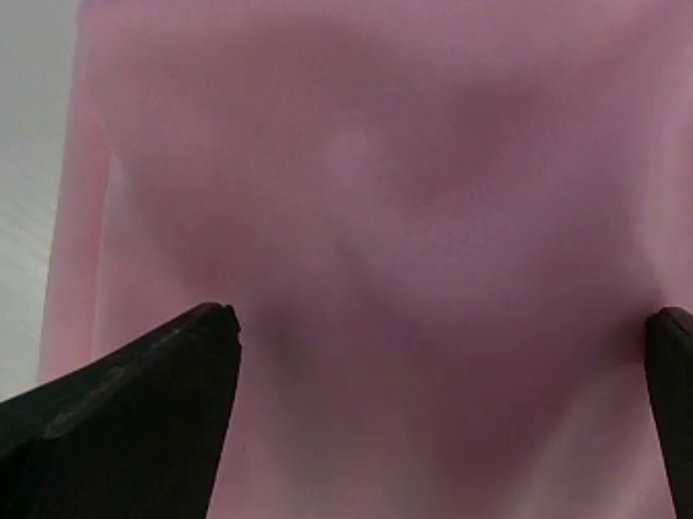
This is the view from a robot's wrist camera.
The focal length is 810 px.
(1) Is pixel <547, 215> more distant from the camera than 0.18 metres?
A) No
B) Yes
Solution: A
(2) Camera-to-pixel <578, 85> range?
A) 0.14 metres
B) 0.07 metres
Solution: A
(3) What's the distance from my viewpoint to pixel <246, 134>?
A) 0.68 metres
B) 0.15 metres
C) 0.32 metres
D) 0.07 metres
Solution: B
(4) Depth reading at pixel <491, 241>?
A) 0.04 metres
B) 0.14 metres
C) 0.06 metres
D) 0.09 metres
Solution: B
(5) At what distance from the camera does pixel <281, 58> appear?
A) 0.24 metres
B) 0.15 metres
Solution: B
